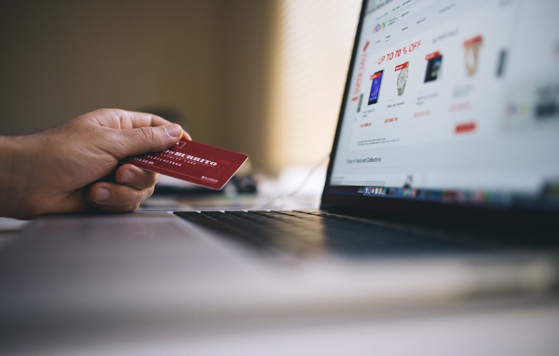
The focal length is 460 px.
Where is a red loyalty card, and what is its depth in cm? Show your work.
Position in the image: (193, 163)
Endpoints: (122, 159), (240, 166)
Span in the image = sqrt((240 - 122)**2 + (166 - 159)**2) = 118 px
Real span ~ 7.0 cm
Depth = focal length * real span / span in the image = 460 * 7.0 / 118 = 27.3 cm
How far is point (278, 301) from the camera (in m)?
0.120
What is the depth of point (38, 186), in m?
0.254
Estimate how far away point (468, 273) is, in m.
0.132
